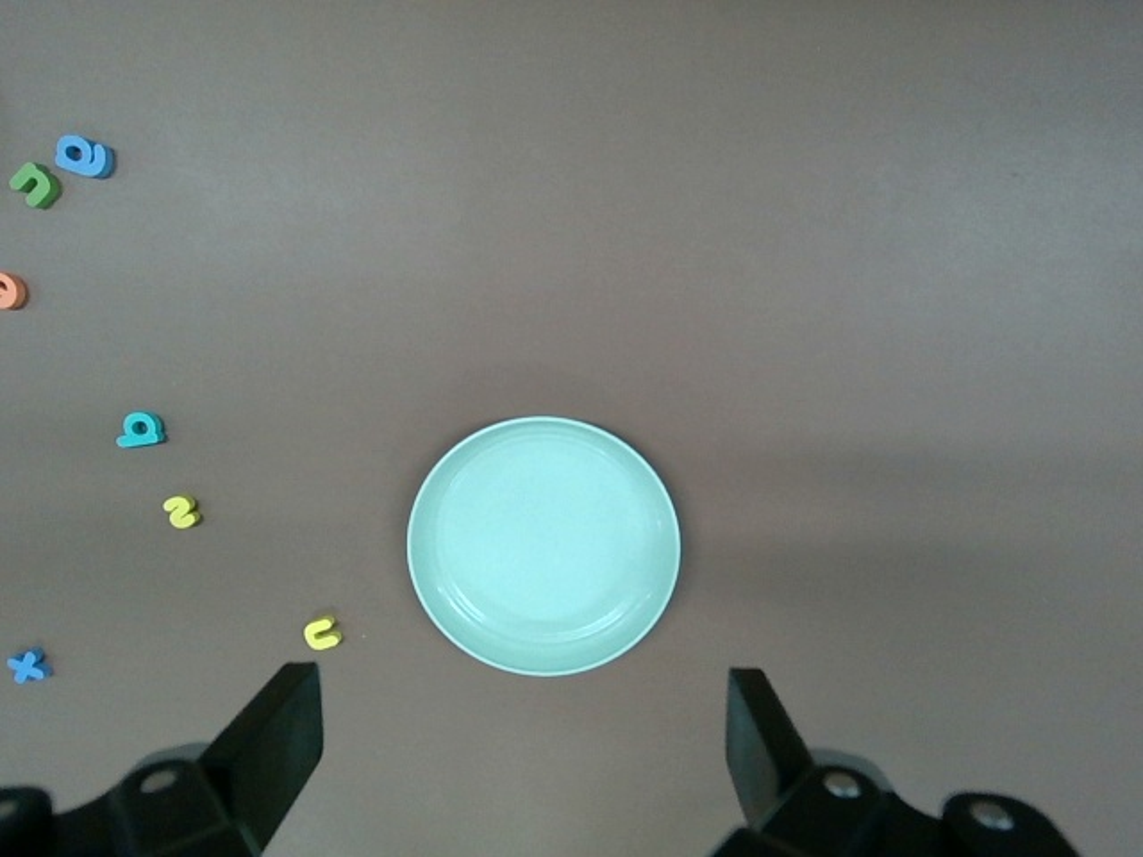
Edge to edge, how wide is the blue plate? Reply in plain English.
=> The real-world width of the blue plate is close to 19.7 cm.
